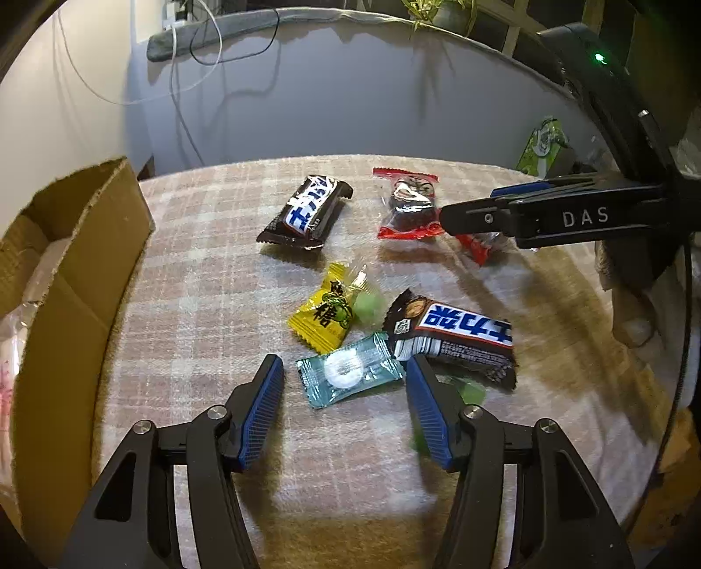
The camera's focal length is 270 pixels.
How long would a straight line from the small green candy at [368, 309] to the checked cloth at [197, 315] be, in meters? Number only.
0.094
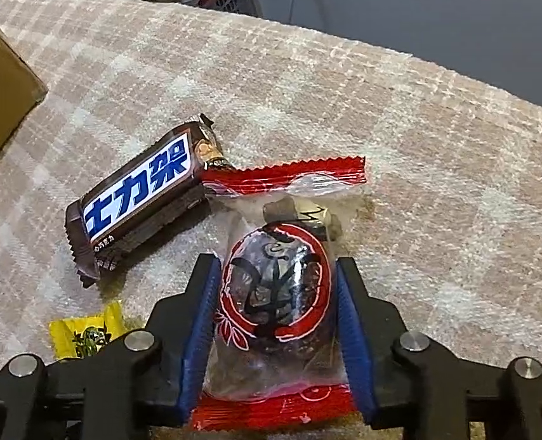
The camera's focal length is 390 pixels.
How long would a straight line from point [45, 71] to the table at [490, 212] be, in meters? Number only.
0.262
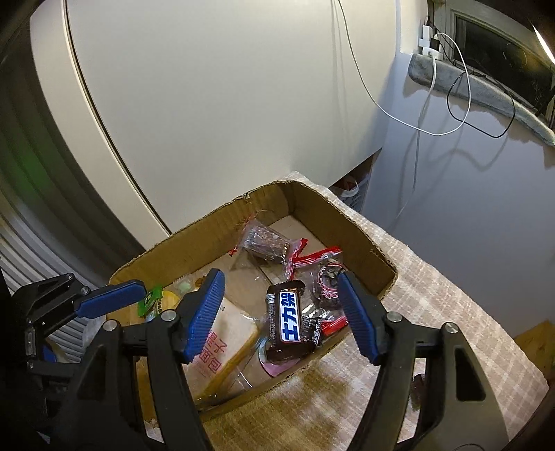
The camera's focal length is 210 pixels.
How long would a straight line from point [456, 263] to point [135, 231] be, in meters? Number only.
0.881
